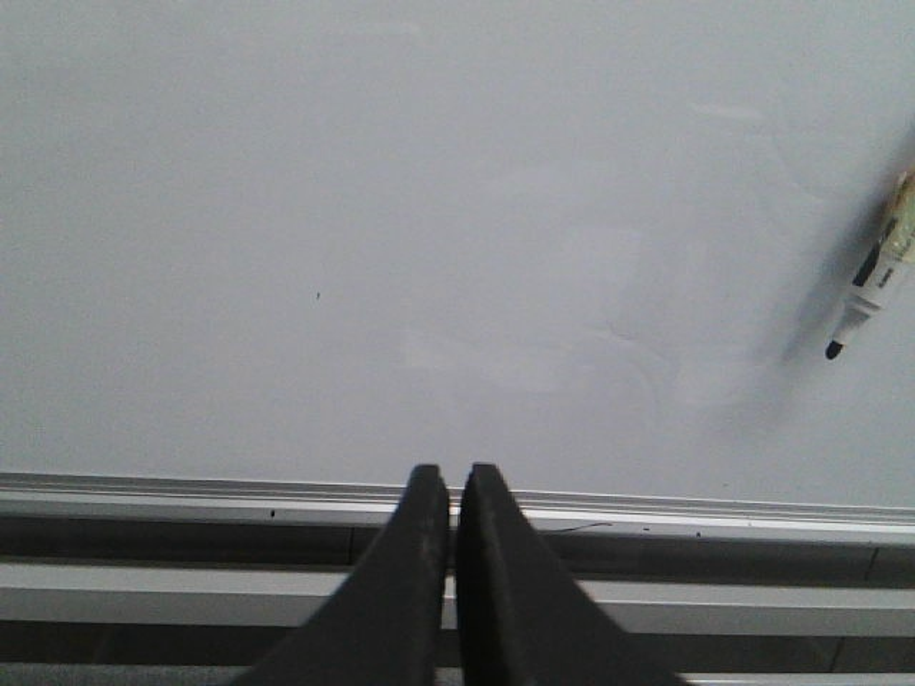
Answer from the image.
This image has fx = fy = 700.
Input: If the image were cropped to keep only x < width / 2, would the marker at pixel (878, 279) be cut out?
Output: yes
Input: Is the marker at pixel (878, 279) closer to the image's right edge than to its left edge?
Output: yes
